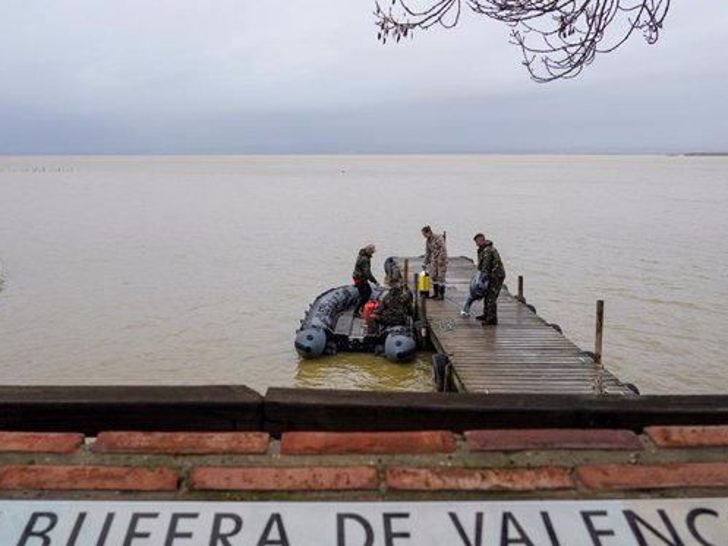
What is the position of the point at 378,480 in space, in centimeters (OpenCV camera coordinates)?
(4, 56, 189)

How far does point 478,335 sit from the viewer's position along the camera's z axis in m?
12.1

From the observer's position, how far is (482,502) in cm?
183

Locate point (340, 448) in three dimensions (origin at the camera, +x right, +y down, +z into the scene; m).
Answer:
(-0.07, 0.51, 2.02)

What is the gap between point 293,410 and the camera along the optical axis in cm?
231

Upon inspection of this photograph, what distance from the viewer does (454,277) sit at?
63.7 ft

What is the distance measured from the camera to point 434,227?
1516 inches

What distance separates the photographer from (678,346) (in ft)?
48.1

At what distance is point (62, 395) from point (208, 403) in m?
0.52

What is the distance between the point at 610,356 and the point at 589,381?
179 inches

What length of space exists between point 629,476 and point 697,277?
2278 centimetres

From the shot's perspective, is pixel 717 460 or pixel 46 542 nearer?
pixel 46 542

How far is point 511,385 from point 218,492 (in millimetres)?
7987

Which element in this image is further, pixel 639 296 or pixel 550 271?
pixel 550 271

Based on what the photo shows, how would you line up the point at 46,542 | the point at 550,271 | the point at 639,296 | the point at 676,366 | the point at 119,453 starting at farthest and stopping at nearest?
1. the point at 550,271
2. the point at 639,296
3. the point at 676,366
4. the point at 119,453
5. the point at 46,542

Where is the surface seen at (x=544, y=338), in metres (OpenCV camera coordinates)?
(2.98, 1.09, 11.77)

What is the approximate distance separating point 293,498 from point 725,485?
1.16 m

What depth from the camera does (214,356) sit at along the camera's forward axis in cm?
1367

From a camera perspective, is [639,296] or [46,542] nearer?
[46,542]

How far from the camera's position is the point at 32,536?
1652 millimetres

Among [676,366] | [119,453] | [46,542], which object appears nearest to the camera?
[46,542]

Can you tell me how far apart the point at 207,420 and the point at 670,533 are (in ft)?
4.58

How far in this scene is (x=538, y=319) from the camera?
13333 millimetres
